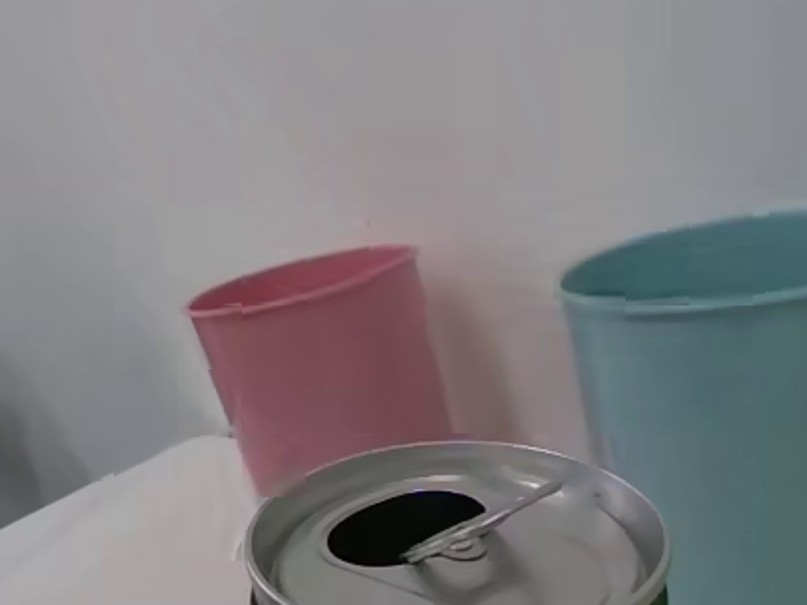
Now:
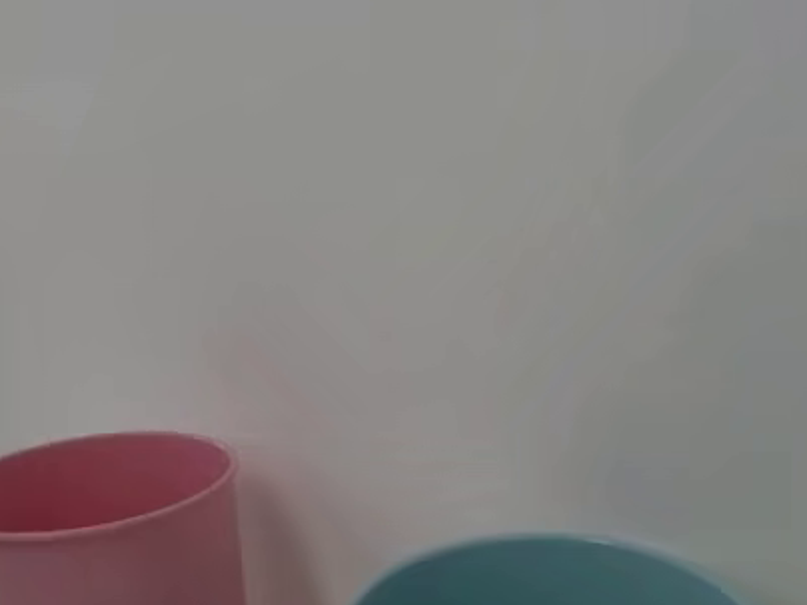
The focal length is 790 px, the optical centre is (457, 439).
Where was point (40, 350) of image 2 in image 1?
[211, 226]
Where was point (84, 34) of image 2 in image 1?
out of view
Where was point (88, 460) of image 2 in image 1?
[283, 283]
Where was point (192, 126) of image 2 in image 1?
out of view
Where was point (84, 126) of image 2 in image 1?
out of view
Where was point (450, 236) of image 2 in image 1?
out of view
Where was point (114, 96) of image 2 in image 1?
out of view
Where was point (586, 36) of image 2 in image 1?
out of view
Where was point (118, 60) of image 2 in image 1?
out of view
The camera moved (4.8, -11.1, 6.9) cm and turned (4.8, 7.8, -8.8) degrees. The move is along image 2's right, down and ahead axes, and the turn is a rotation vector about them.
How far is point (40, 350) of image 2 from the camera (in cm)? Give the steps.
In image 1: (211, 226)
Lens distortion: small
With the camera's turn undone = (211, 226) rotated by (-4.8, -7.8, 8.8) degrees = (127, 242)
Disparity in y = 242 - 350 = -108 px
Pixels from centre = 242 - 439 = -197 px
Depth = (focal length * move down - pixels from centre * move ahead) / disparity = (790 * (-11.1) - (-197) * 6.9) / (-108) = (-8769 - (-1359.3)) / (-108) = -7409.7 / (-108) = 68.6 cm
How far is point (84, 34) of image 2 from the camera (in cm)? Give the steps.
In image 1: out of view, so can't triangulate
Estimated depth ≈ 52.2 cm
